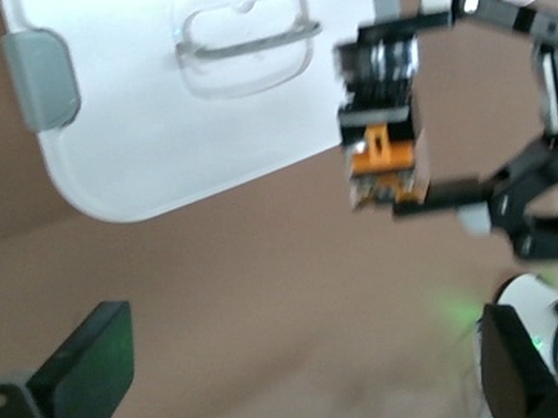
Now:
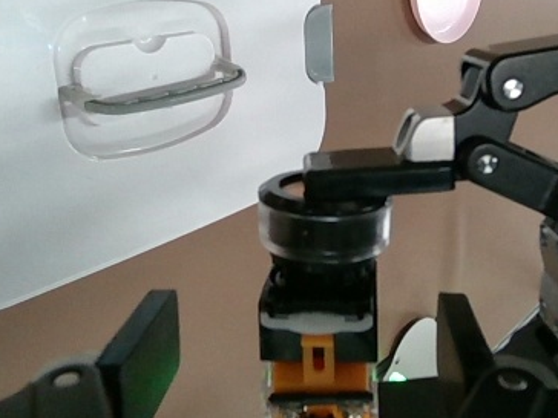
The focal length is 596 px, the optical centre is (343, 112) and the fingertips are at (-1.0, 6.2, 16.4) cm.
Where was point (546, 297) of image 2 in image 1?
[540, 111]
